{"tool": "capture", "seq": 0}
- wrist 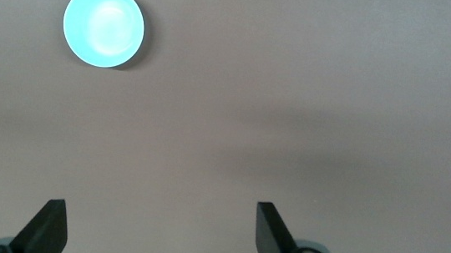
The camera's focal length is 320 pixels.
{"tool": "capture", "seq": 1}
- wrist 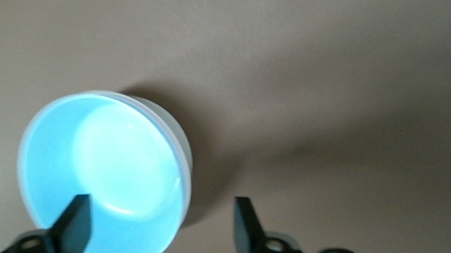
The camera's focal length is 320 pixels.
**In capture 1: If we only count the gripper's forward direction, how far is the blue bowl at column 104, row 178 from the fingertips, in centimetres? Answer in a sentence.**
It's 9.8 cm.

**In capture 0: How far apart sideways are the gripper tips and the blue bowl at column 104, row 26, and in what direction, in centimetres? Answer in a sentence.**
My estimate is 11.4 cm left.

